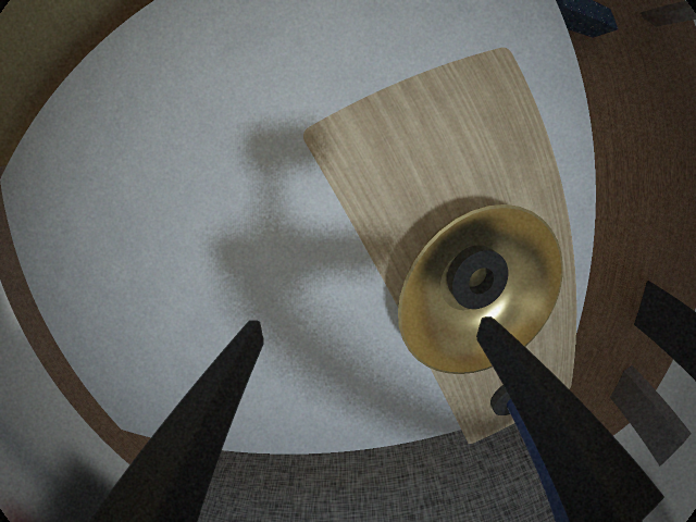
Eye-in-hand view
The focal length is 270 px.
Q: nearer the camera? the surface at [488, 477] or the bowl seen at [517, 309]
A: The bowl seen at [517, 309] is the nearer one.
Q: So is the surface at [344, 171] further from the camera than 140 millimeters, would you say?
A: Yes
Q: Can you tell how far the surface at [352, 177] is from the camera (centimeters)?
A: Approximately 25.3 centimeters.
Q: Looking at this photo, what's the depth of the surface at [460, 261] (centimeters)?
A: About 26.4 centimeters.
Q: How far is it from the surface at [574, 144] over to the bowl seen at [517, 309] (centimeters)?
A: Estimated: 23.0 centimeters.
